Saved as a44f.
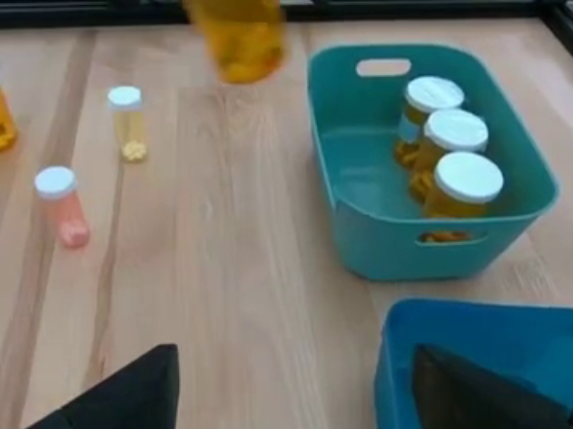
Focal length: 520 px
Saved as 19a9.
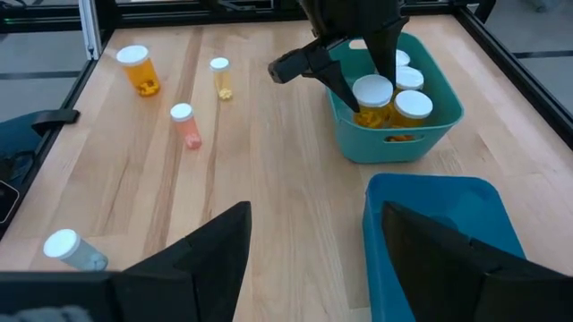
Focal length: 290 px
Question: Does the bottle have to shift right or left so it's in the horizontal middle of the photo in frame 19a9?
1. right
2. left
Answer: 1

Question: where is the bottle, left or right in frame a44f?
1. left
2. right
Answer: 1

